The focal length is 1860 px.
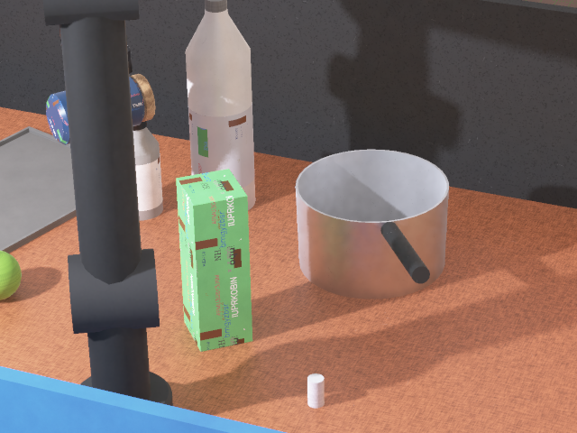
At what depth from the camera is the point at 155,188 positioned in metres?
2.575

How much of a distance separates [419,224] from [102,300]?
49.1cm

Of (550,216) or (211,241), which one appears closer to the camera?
(211,241)

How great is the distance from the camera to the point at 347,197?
253.5 centimetres

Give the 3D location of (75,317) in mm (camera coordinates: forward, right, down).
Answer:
(2051, -235, 111)

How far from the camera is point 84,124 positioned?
1.965 metres

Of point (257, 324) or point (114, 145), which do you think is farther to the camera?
point (257, 324)

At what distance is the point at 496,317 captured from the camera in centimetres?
235.3

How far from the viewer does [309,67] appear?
9.183ft

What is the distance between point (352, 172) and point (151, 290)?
0.544 meters

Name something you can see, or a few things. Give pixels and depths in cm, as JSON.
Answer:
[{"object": "cylinder", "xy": [315, 391], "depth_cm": 217.7}, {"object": "bottle", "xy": [221, 98], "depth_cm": 250.2}]

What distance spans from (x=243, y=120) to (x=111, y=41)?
62.1 centimetres

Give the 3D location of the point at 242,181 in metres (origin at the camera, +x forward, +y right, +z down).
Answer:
(2.576, -0.063, -0.048)

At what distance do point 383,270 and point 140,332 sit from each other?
40.4 cm

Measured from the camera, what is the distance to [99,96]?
1948 mm

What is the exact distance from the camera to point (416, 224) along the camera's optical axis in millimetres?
2356

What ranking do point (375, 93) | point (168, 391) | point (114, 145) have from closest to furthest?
point (114, 145), point (168, 391), point (375, 93)

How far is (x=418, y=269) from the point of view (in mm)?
2183
